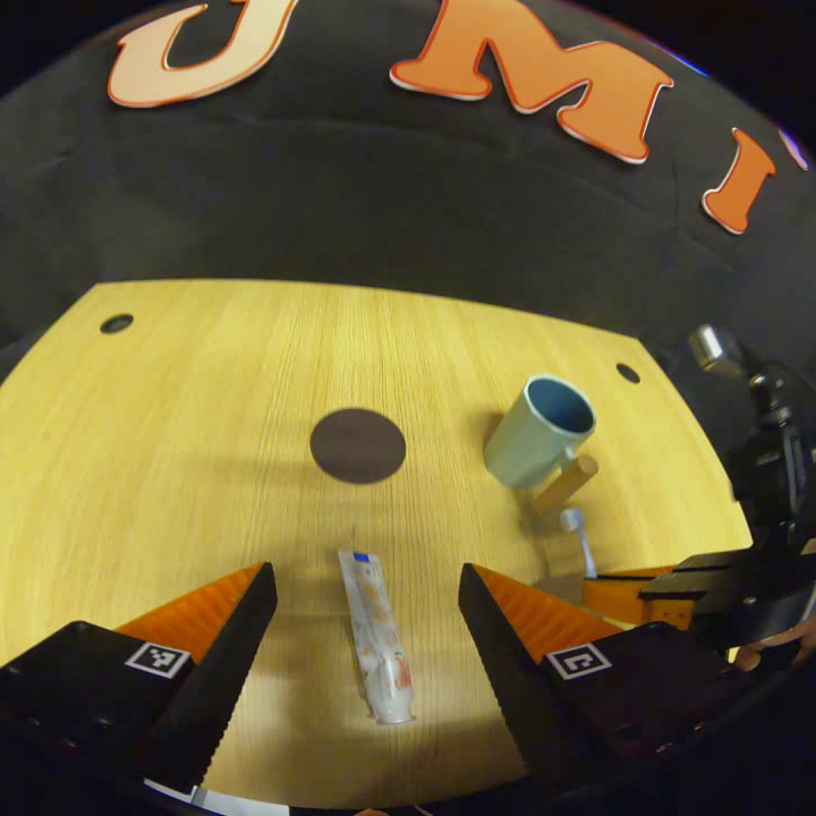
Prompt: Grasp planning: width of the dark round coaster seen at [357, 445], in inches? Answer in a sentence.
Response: The real-world width of the dark round coaster seen at [357, 445] is close to 3.5 in.

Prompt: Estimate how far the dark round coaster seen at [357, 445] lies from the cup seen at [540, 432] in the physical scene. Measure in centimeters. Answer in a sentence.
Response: The distance from the cup seen at [540, 432] to the dark round coaster seen at [357, 445] is 16.1 cm.

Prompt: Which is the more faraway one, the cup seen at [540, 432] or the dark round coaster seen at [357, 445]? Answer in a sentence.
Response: Of the cup seen at [540, 432] and the dark round coaster seen at [357, 445], the more remote from the camera is the dark round coaster.

